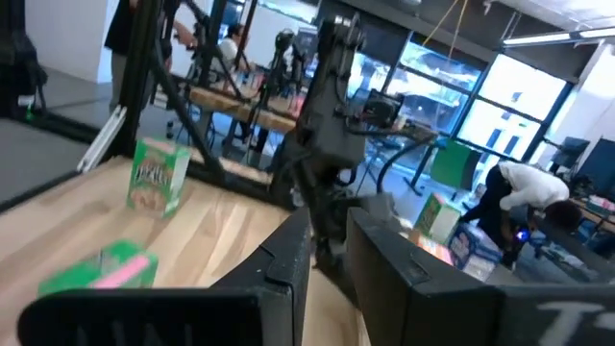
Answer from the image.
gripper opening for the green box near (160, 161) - 3 inches
